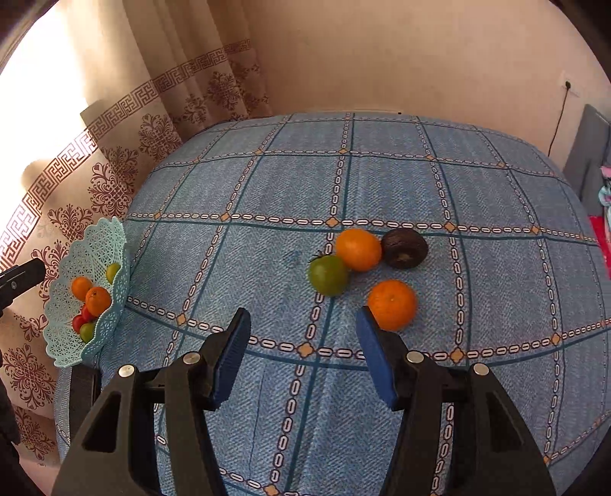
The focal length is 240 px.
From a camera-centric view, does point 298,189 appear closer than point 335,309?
No

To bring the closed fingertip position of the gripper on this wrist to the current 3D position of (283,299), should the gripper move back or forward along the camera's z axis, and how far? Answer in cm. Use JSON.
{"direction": "forward", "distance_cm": 7.5}

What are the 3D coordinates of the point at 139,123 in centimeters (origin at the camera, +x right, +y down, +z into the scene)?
(-36.1, -28.3, 36.8)

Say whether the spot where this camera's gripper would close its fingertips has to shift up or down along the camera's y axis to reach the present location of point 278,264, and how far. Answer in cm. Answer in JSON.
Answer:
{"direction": "up", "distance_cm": 2.4}

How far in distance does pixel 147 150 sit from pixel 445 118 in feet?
3.697

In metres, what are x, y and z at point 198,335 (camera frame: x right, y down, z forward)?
(-0.096, 0.076, 0.191)

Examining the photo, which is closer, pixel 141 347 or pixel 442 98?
pixel 141 347

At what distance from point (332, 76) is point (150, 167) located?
78.8 centimetres

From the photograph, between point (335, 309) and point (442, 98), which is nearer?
point (335, 309)

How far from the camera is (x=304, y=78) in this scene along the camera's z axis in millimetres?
810

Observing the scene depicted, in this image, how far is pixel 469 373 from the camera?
0.061 meters

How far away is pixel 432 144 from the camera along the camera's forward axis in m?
0.298

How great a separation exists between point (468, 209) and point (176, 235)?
1.159 ft

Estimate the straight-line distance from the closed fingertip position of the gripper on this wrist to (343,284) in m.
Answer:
0.062

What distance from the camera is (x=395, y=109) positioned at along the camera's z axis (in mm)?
841

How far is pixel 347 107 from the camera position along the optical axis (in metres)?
0.894

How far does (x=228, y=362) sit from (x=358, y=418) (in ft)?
0.400

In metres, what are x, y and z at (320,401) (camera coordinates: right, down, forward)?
(0.013, 0.113, 0.151)

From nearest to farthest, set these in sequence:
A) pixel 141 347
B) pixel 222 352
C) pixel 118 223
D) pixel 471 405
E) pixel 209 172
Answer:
1. pixel 471 405
2. pixel 222 352
3. pixel 141 347
4. pixel 118 223
5. pixel 209 172

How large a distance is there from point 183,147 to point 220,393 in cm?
50.2

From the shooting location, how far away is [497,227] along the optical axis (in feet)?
0.641

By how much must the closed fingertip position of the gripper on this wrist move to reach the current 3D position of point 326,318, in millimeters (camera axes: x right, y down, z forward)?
(18, 19, 60)

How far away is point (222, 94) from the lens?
0.578 metres

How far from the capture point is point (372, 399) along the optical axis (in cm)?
14.5

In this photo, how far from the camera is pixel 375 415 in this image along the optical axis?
0.452 ft

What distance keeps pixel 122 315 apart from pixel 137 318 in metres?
0.033

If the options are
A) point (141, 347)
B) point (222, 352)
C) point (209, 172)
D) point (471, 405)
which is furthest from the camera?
point (209, 172)
